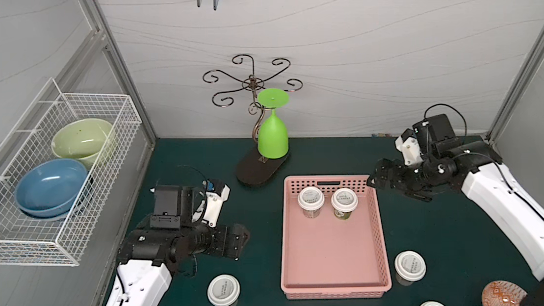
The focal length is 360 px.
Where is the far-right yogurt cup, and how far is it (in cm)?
(344, 200), 99.7 cm
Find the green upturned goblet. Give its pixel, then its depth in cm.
(271, 146), 93.2 cm
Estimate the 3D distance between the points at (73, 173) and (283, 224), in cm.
47.2
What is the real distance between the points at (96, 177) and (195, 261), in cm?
23.7
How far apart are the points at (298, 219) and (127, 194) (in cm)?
54.7
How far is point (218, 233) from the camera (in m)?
0.69
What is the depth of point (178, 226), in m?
0.59
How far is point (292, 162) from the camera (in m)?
1.18
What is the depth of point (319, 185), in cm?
104.0
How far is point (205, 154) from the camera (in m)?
1.21
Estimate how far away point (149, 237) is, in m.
0.54
